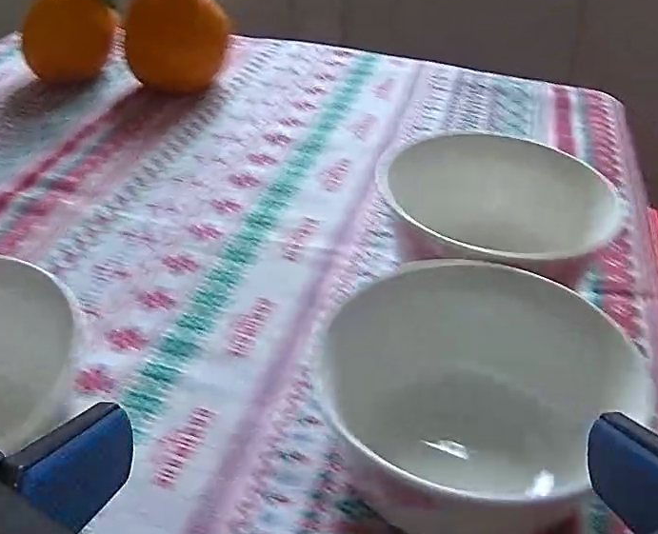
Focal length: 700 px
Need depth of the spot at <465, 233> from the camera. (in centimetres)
35.7
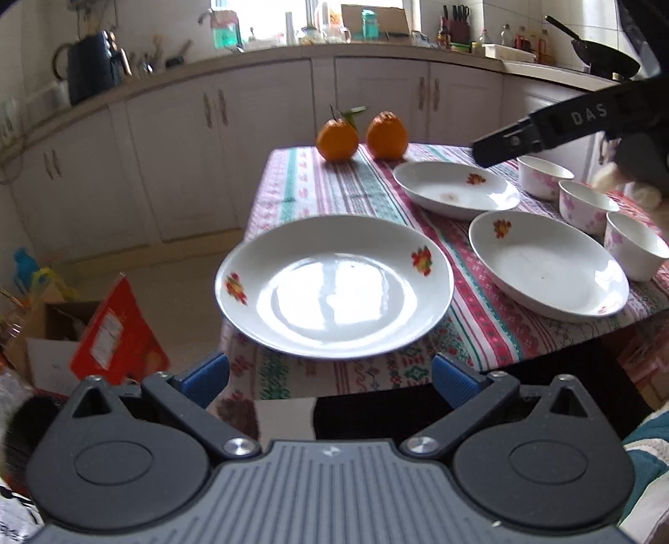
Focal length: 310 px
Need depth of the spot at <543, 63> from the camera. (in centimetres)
106.3
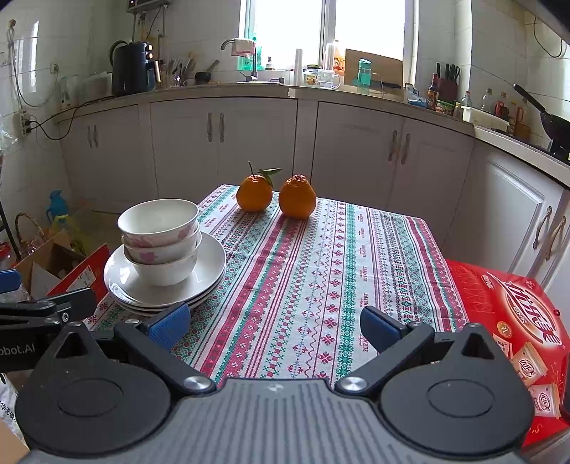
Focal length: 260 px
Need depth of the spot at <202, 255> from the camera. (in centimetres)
39.4
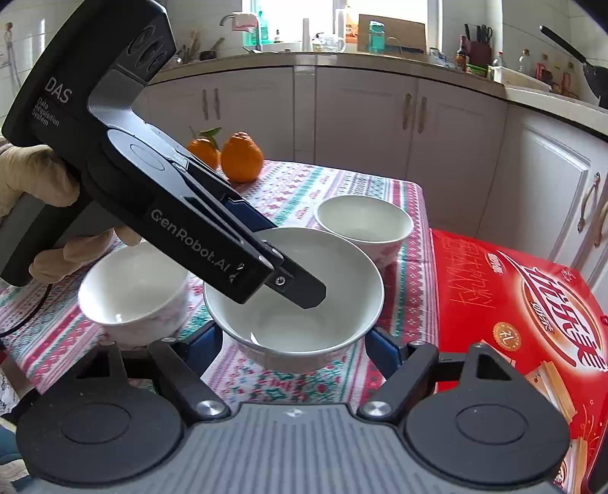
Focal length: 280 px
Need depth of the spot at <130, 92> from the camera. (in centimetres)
11.9
